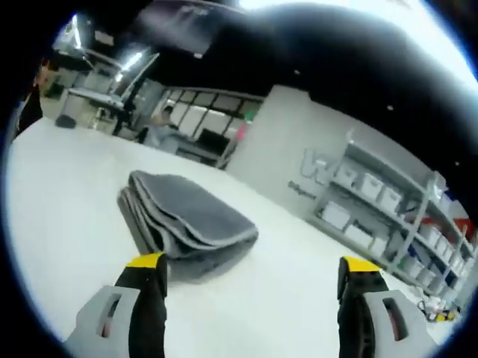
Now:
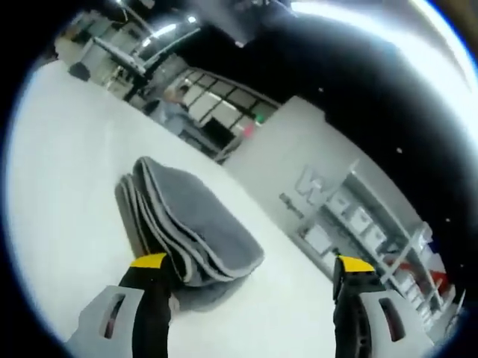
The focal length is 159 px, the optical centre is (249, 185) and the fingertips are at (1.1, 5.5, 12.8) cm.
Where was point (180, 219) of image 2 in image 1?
[165, 208]
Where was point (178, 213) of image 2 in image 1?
[164, 204]
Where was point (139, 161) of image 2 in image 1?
[130, 175]
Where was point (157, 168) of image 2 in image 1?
[146, 176]
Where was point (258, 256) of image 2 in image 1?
[246, 228]
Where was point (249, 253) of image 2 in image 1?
[236, 227]
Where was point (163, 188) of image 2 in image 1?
[151, 188]
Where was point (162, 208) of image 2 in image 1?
[151, 202]
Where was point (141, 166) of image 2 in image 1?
[132, 178]
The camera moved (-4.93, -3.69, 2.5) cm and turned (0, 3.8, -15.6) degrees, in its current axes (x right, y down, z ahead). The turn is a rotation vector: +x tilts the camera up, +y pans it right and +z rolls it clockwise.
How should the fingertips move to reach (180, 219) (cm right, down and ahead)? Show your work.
Match in image 1: (165, 208)
Lens distortion: too large to triangulate
Depth ≈ 14.3 cm
Right of the camera ≈ -6.7 cm
Down from the camera ≈ 3.3 cm
From the fingertips = (right, down, depth) − fingertips = (-6.7, 3.3, 14.3) − (1.1, 5.5, 12.8) = (-7.8, -2.2, 1.5) cm
Is that point where the fingertips would close? no
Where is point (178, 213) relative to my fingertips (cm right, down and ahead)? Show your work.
Match in image 1: (164, 204)
Lens distortion: too large to triangulate
Depth ≈ 14.7 cm
Right of the camera ≈ -7.2 cm
Down from the camera ≈ 2.8 cm
From the fingertips = (right, down, depth) − fingertips = (-7.2, 2.8, 14.7) − (1.1, 5.5, 12.8) = (-8.3, -2.7, 1.9) cm
Is that point where the fingertips would close? no
